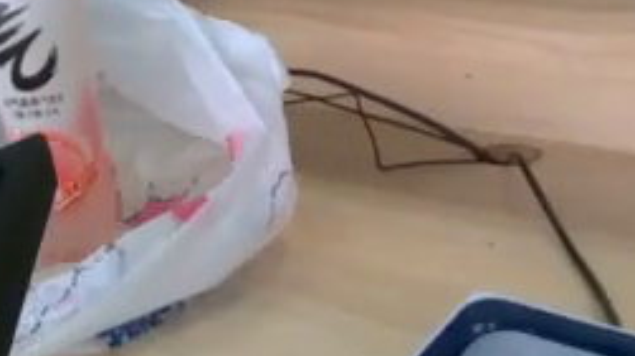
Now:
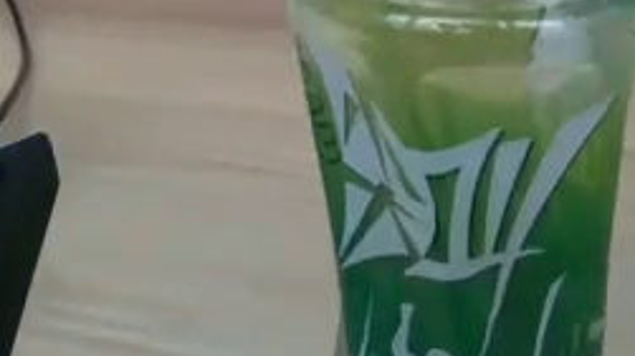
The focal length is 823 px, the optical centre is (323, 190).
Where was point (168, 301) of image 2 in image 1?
out of view
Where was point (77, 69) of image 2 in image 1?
out of view
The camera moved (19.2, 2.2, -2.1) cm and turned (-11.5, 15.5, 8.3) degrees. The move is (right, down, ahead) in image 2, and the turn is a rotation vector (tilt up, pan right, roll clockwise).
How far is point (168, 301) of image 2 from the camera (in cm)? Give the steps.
Same point in image 1: out of view, so can't triangulate
Depth ≈ 30.4 cm
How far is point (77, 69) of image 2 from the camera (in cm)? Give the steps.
Same point in image 1: out of view, so can't triangulate
Depth ≈ 46.3 cm
